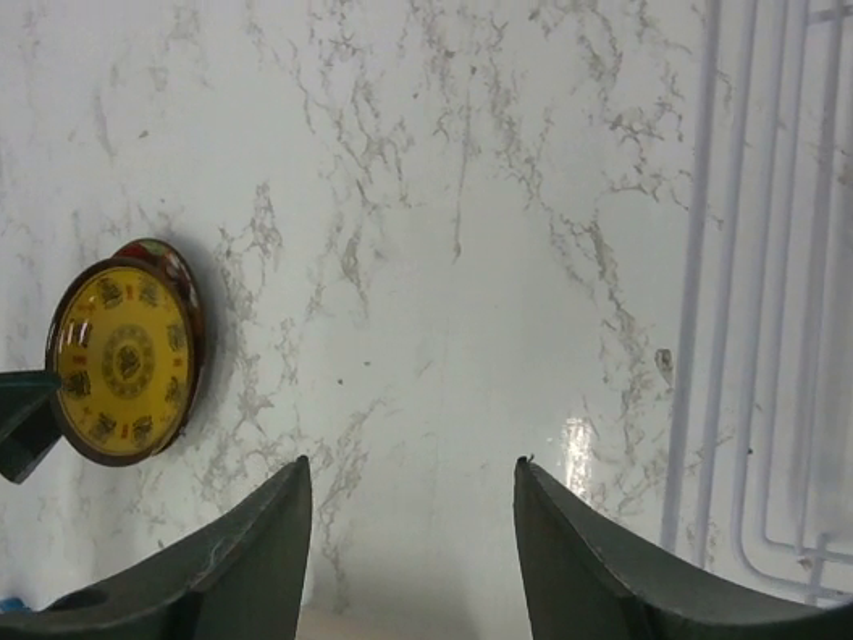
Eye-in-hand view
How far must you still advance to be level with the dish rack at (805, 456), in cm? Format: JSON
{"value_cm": 5.7}
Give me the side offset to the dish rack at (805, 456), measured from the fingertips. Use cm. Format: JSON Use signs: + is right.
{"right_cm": 15.3}
